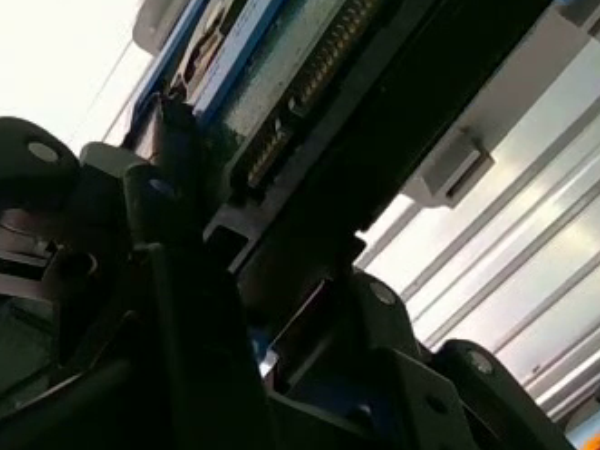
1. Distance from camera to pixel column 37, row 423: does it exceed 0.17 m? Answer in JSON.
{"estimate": false}
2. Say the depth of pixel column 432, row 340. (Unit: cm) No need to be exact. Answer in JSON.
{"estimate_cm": 51}
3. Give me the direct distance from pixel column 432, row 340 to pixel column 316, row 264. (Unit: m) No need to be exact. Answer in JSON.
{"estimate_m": 0.40}
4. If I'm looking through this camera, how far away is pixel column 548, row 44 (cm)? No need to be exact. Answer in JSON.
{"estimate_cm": 40}
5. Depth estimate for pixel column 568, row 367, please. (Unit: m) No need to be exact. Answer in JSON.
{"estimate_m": 0.53}
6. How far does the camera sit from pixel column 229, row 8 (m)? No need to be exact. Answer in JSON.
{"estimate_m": 0.19}
